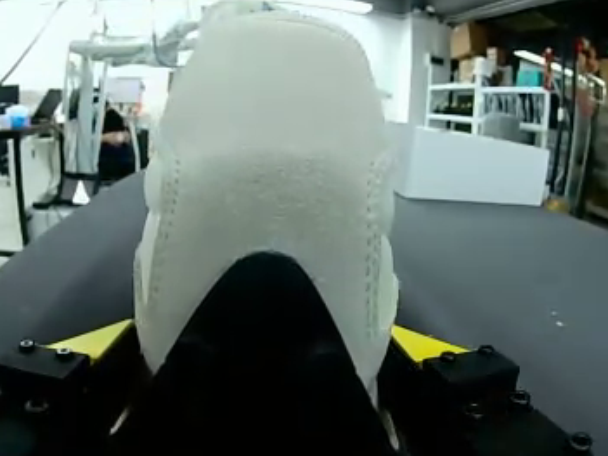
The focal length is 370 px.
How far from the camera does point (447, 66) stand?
186.07 inches

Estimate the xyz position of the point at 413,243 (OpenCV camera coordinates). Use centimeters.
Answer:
(9.7, 1.5, 31.7)

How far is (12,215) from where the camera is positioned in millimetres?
2217

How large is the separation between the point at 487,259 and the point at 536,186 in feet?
1.18

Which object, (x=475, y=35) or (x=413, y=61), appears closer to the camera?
(x=475, y=35)

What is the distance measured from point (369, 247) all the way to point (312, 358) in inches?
1.01

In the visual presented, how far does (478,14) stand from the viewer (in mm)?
3929

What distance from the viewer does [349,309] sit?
76 mm

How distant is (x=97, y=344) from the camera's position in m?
0.08

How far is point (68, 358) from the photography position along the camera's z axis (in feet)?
0.22

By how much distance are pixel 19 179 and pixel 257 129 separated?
78.58 inches

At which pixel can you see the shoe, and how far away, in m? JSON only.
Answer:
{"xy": [265, 189], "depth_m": 0.069}

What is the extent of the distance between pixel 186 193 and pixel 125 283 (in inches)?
5.99

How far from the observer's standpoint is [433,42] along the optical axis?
4654 mm

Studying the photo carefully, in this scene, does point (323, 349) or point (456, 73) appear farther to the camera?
point (456, 73)

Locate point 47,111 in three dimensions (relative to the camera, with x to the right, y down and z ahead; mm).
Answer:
(-1528, -682, 1730)

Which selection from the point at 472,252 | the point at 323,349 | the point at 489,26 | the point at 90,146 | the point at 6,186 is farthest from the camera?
the point at 489,26

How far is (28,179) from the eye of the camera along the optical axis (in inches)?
74.31
